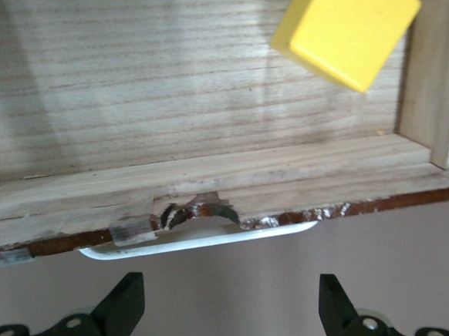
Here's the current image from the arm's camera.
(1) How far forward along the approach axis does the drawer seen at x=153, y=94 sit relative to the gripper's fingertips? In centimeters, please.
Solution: 3.1 cm ahead.
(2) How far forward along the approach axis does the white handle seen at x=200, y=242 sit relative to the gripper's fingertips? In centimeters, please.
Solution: 5.2 cm ahead.
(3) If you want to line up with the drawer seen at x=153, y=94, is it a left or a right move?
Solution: From what I can see, left.
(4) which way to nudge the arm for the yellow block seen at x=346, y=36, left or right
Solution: Right, I think.
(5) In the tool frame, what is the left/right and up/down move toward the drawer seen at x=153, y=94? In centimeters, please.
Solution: Go 4.9 cm left and 11.4 cm up.
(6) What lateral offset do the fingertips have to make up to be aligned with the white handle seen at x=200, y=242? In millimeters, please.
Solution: Maybe 24 mm left.
